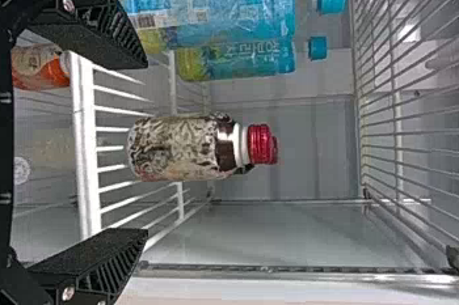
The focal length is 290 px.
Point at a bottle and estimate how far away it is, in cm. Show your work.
Position in the image: (193, 147)
Opposite edges: (127, 150), (274, 143)
Span in the image = √((274 − 127)² + (150 − 143)²) = 147 px
True span ≈ 13.4 cm
Distance from the camera = focal length × true span / span in the image = 290 × 13.4 / 147 = 26.4 cm
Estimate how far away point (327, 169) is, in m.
0.537
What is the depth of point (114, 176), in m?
0.551
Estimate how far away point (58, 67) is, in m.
0.420
